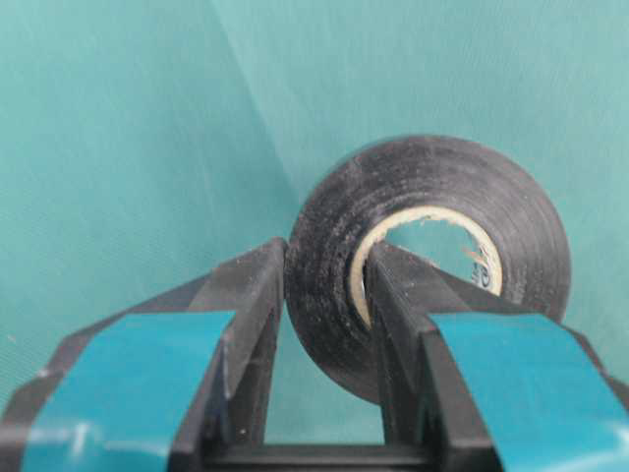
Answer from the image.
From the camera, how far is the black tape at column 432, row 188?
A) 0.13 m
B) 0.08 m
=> A
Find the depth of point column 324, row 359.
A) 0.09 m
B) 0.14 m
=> B
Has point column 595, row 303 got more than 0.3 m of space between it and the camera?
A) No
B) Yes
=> A
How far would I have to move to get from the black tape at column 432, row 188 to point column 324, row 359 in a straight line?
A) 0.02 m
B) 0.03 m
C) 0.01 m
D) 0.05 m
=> D
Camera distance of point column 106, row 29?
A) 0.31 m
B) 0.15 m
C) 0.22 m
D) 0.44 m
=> C
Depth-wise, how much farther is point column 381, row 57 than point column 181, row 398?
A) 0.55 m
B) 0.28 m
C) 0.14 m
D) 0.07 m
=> C
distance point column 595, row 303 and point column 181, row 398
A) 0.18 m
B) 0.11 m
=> A
